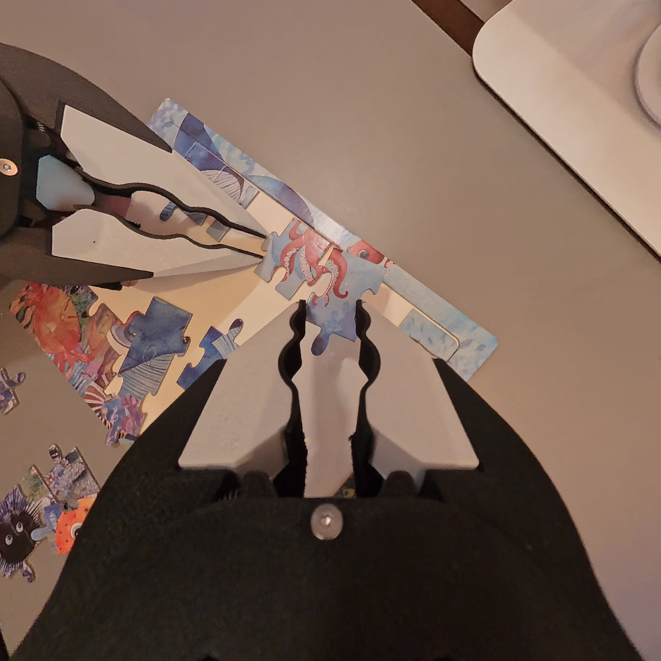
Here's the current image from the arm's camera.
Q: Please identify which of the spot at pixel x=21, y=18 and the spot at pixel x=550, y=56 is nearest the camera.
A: the spot at pixel x=550, y=56
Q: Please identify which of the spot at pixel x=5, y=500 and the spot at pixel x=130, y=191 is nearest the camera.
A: the spot at pixel x=130, y=191
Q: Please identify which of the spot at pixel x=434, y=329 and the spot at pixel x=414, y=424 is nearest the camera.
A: the spot at pixel x=414, y=424
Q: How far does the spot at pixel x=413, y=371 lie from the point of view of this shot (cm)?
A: ~8.9 centimeters
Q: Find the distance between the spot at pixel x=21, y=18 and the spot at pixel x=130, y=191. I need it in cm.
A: ~31.3 centimeters
